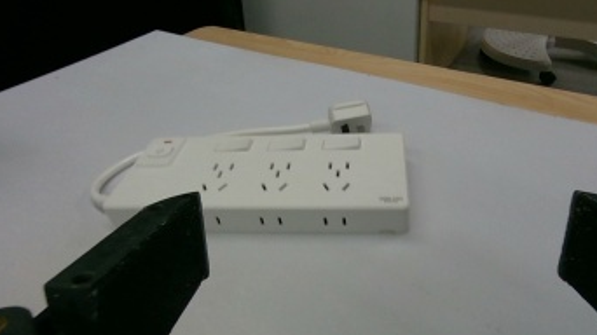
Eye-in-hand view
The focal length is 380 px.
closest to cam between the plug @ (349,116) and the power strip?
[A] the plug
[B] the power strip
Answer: B
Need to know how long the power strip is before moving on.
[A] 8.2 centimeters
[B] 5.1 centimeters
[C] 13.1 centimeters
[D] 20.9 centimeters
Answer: D
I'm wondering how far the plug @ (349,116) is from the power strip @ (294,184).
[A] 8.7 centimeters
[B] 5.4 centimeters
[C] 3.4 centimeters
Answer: A
